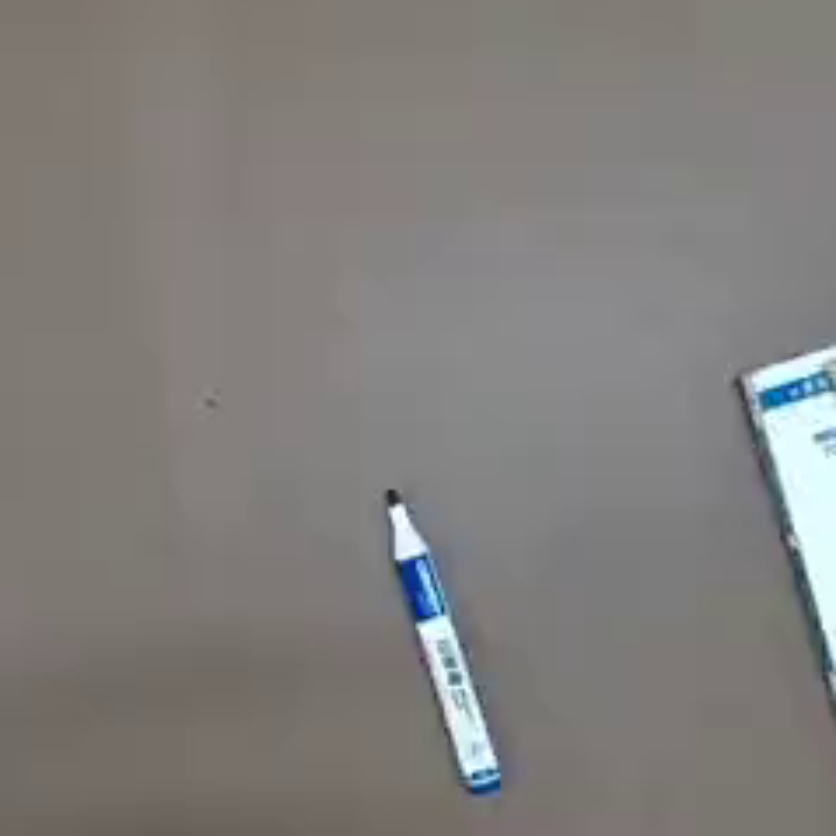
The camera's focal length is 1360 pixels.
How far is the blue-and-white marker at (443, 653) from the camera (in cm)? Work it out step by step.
Actual size ≈ 13.6 cm
Edge pixels: (393, 490), (486, 791)
Size in pixels = √((486 − 393)² + (791 − 490)²) = 315 px
Depth = focal length × actual size / size in pixels = 1360 × 13.6 / 315 = 58.7 cm
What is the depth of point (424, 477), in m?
0.590
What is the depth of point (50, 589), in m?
0.587
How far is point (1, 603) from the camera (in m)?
0.587
